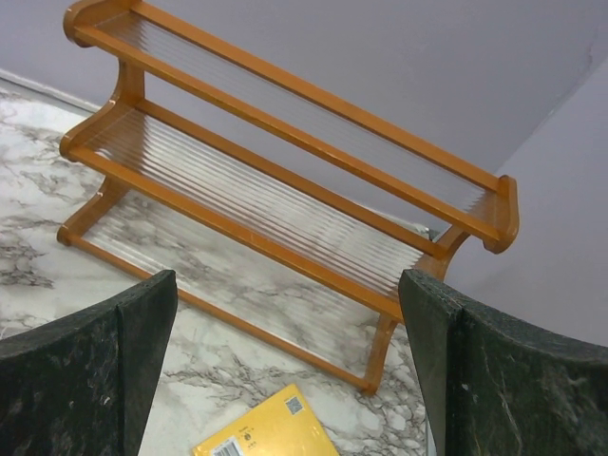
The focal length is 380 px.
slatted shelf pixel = x=284, y=171
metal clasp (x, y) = Not found.
